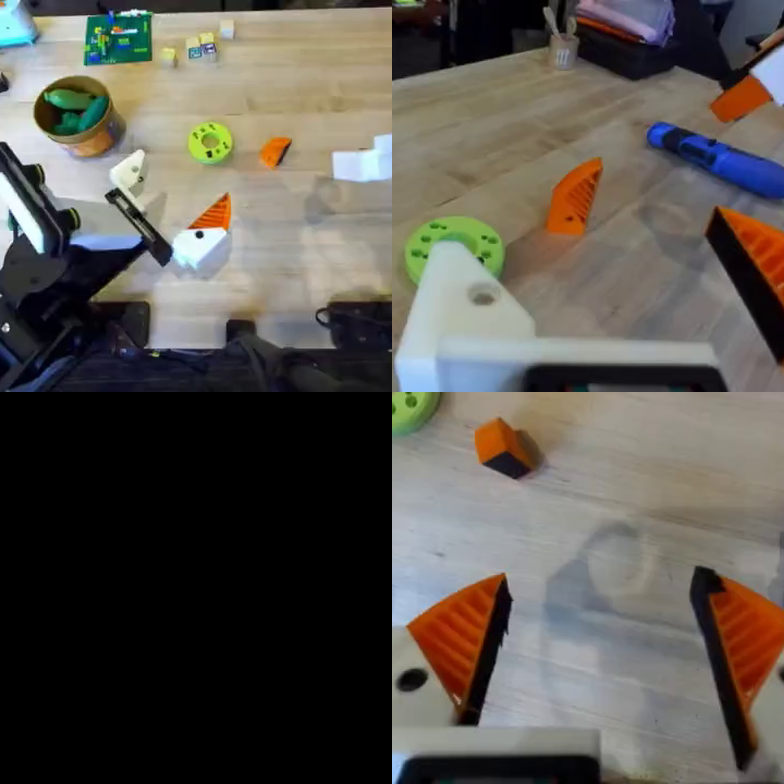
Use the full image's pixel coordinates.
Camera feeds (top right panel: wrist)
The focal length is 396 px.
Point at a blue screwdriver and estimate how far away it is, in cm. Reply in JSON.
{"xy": [725, 163], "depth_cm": 53.2}
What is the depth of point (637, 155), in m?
0.571
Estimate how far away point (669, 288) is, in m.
0.376
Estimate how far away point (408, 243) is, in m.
0.354
